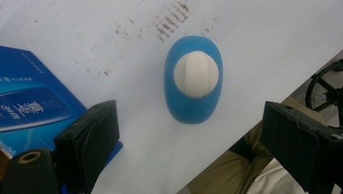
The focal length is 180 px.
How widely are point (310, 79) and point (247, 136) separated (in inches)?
26.14

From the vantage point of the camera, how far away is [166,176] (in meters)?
0.340

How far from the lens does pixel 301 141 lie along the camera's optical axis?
0.070 metres

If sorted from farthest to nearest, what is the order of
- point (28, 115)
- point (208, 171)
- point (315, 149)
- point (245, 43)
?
point (208, 171), point (245, 43), point (28, 115), point (315, 149)

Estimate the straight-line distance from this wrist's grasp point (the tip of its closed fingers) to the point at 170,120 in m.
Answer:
0.216

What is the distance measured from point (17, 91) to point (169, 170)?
0.889ft

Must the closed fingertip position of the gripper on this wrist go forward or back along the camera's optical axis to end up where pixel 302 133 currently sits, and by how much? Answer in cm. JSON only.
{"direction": "back", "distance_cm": 4.4}

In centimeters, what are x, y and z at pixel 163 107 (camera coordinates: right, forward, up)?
(-1.5, 32.3, -1.8)

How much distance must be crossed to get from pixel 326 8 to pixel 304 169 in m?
0.350

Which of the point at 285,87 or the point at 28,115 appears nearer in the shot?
the point at 28,115

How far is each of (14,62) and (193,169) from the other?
34.7 cm

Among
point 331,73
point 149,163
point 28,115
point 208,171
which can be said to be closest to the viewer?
point 28,115

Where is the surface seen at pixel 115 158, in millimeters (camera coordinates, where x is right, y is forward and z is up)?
(-109, 339, -118)

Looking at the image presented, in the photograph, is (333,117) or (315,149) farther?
(333,117)

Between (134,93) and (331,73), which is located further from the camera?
(331,73)

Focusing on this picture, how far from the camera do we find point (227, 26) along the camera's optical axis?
30.1 cm

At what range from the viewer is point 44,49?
321 millimetres

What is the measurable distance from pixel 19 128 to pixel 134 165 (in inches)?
7.91

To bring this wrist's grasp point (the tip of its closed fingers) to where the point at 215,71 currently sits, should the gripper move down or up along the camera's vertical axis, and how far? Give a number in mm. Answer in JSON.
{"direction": "up", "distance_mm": 26}

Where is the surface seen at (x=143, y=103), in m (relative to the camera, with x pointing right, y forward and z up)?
(-0.052, 0.324, -0.012)

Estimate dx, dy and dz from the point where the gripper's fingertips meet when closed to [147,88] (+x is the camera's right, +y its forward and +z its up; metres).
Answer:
(-0.053, 0.207, 0.023)

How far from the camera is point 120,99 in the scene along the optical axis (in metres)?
0.325

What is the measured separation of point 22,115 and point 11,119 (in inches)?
0.62

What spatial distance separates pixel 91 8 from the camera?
0.308m

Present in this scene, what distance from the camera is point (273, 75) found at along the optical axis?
30.8 centimetres

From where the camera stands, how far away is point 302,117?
0.252ft

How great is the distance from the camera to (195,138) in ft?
1.077
